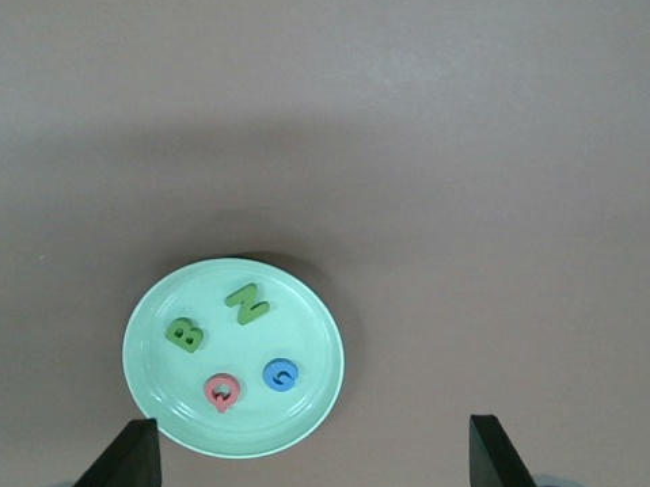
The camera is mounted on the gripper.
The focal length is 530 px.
Q: distance between the spot at (300, 375) and the mint plate at (156, 381)? About 13.4 cm.
Q: distance between the spot at (483, 167) and the spot at (42, 299)? About 41.6 cm.
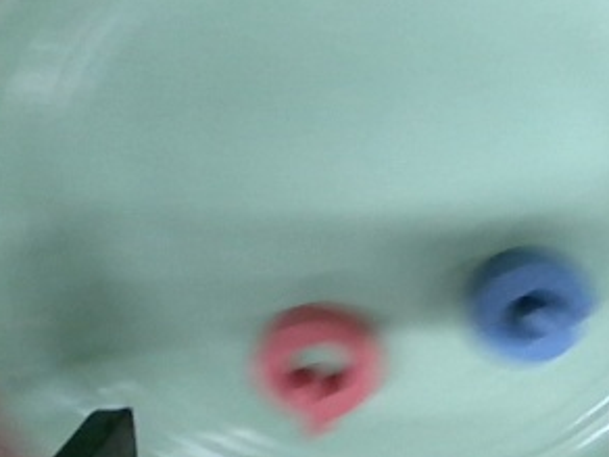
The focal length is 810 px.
Q: distance between the pink letter at (315, 364) and the spot at (99, 299)? About 5.8 cm.
Q: distance between the spot at (190, 430) and the blue letter at (528, 301)? About 9.9 cm.
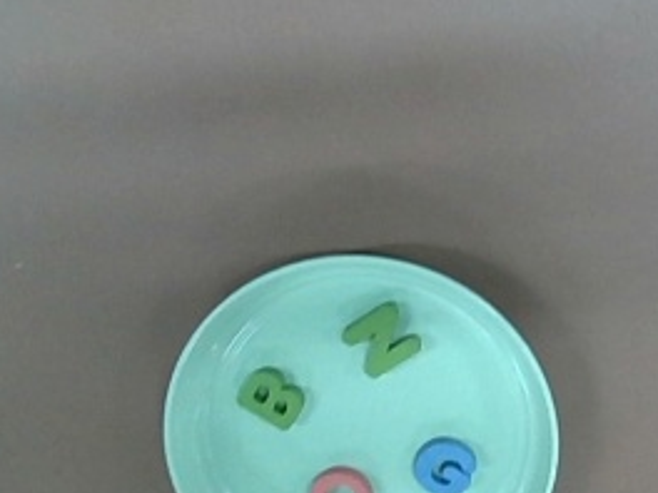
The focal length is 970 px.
Q: distance between the spot at (337, 165) and the spot at (262, 491)? About 17.9 cm.
Q: distance between the spot at (218, 419) and the mint plate at (225, 481)? About 3.4 cm.
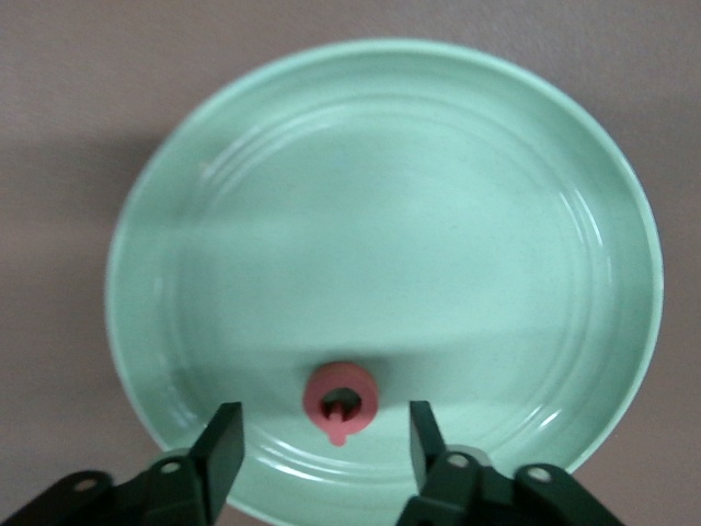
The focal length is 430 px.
Q: distance between the mint green plate at (383, 143) and the spot at (38, 187)? About 13.0 cm.
Q: distance between the spot at (16, 302) and the pink letter at (342, 401)? About 14.1 cm.
